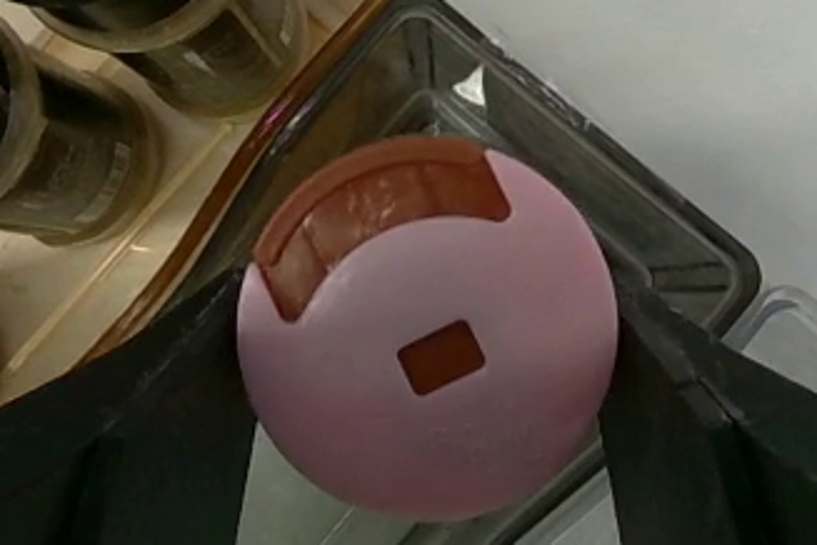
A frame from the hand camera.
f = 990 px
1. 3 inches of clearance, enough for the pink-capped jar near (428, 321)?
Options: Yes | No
Yes
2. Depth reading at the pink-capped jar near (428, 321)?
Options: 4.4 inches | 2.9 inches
4.4 inches
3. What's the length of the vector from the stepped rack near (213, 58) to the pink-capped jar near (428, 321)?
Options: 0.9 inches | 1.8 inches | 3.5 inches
3.5 inches
